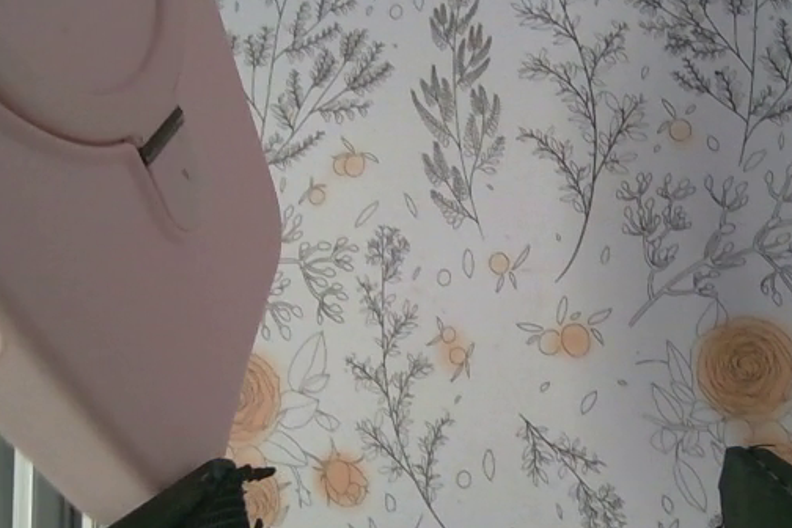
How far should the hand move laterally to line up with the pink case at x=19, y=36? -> left 0.049 meters
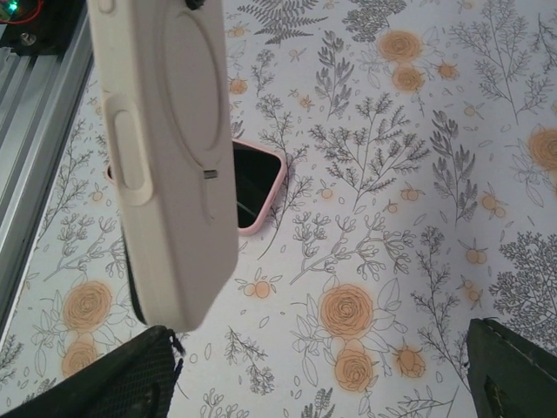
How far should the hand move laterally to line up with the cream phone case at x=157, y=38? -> left 0.044 meters
